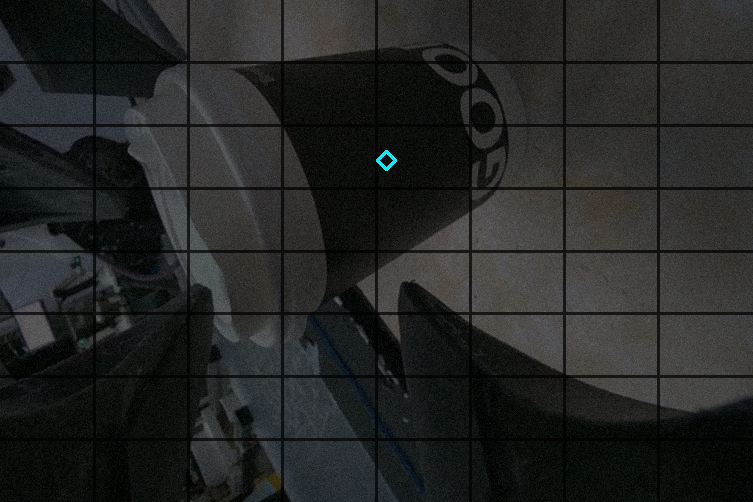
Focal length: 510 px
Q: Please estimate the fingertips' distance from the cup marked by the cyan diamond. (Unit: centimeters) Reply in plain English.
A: Distance from the claw tips to the cup marked by the cyan diamond is estimated at 4.4cm.
